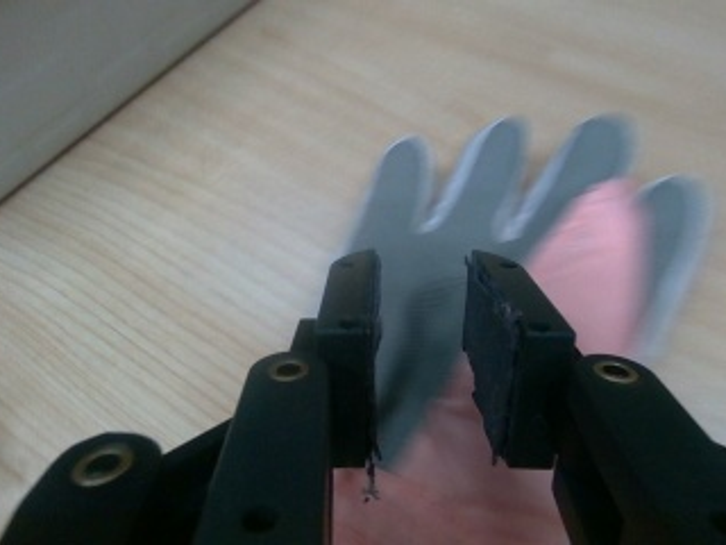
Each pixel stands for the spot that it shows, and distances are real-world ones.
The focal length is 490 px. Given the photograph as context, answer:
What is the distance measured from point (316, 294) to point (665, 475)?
14.3cm

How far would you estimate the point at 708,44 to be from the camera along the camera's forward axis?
9.61 inches

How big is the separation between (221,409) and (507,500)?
0.094 metres

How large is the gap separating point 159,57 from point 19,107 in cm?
7.1

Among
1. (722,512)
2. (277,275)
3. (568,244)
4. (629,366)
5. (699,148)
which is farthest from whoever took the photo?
(699,148)

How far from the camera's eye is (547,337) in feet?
0.242

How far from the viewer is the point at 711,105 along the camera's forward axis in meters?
0.223

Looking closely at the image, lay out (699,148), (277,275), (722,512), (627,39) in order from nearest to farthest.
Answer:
(722,512), (277,275), (699,148), (627,39)

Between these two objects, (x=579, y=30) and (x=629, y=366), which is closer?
(x=629, y=366)

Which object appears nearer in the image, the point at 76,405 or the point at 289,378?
the point at 289,378

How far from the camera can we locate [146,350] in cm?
17.7

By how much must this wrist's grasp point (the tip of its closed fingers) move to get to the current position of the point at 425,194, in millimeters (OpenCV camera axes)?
(11, -35, 65)

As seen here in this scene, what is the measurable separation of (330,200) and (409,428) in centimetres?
10.4

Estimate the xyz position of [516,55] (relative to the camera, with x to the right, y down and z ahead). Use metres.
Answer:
(0.078, -0.110, 0.248)

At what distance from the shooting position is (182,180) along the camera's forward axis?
217mm

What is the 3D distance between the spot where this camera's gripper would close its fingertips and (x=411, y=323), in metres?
0.043

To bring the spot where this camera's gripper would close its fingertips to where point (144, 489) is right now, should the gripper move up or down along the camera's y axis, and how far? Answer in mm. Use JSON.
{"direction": "down", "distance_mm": 18}

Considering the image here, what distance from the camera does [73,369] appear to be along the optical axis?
0.175 meters

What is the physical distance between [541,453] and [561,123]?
183mm

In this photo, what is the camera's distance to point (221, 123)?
0.767 ft

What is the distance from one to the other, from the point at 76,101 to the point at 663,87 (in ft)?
0.888

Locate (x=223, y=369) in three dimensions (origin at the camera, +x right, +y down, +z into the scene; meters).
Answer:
(-0.048, 0.033, 0.172)

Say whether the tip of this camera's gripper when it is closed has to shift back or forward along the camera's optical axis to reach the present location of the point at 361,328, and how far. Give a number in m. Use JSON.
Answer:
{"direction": "back", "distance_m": 0.035}

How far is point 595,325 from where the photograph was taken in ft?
0.523

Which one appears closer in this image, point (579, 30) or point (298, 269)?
point (298, 269)

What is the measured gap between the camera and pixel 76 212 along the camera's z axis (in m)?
0.211

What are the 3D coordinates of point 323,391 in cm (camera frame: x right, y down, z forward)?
(-0.5, 1.6, 6.8)
